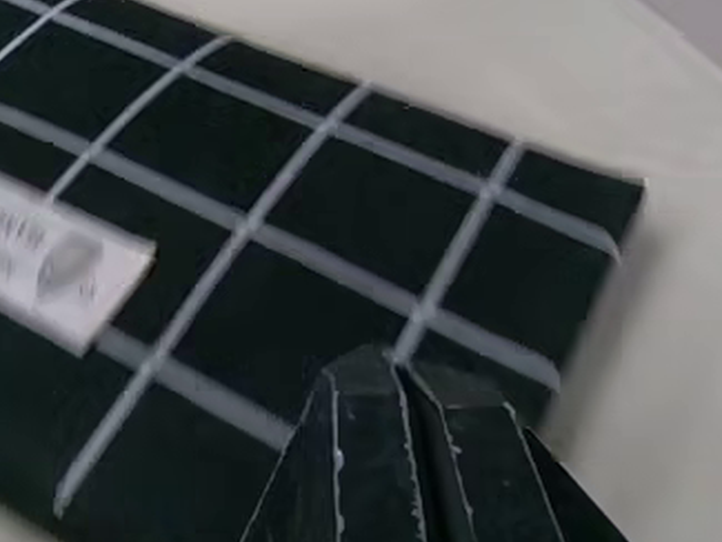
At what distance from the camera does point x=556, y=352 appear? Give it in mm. 169 millimeters
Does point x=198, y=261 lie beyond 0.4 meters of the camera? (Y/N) N
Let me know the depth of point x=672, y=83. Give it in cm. 24.1 centimeters
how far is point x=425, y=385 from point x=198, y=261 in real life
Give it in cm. 10.1 centimeters
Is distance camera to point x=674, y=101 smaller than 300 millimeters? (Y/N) Y
